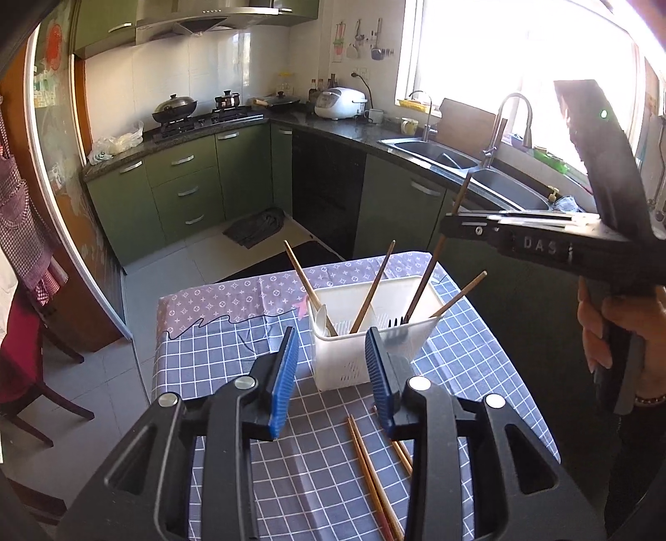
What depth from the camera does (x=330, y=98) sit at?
1.290m

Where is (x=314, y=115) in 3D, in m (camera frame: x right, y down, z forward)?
(-0.111, -1.035, 1.459)

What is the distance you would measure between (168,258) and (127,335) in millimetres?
679

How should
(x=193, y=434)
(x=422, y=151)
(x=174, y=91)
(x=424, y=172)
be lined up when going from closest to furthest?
1. (x=193, y=434)
2. (x=424, y=172)
3. (x=422, y=151)
4. (x=174, y=91)

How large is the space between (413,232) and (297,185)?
2.822 feet

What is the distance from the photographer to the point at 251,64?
1.485 metres

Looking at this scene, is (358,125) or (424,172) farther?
(358,125)

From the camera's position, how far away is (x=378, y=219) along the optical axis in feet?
3.731

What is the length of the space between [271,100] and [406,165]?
4.118ft

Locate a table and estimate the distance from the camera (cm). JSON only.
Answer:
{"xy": [233, 357], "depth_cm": 35.9}

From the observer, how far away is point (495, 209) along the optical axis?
670 mm

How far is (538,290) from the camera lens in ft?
2.083

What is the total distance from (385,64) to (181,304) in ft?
5.535

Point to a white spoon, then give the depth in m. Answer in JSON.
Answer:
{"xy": [322, 318], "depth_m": 0.244}

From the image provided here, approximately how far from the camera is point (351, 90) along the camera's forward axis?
131.2cm

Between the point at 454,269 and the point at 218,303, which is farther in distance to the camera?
the point at 454,269

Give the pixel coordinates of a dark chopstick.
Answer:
(433,266)

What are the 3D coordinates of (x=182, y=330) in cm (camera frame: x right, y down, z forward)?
(-25.7, 10.0, 38.3)

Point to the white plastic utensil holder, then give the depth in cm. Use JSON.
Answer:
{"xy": [340, 361], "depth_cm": 26.0}

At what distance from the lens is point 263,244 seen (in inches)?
66.56

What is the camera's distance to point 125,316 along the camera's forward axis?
1.097 metres
